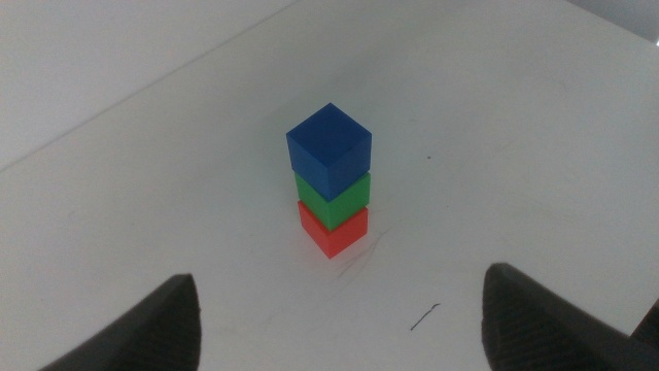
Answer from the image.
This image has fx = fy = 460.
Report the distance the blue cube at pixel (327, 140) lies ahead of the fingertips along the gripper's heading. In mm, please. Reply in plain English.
I'd say 250 mm.
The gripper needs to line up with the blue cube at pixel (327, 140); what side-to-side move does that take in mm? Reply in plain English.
Should be 5 mm left.
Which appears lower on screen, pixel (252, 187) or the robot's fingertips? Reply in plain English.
The robot's fingertips are lower in the 2D image.
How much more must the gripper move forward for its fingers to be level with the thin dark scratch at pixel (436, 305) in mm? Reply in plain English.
Estimated 275 mm.
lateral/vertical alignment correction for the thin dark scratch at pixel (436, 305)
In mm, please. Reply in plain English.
99 mm right and 203 mm down to line up with the thin dark scratch at pixel (436, 305).
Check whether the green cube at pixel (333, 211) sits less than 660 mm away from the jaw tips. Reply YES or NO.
YES
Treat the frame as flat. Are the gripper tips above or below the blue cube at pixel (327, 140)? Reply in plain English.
The gripper tips appear below the blue cube at pixel (327, 140) in the frame.
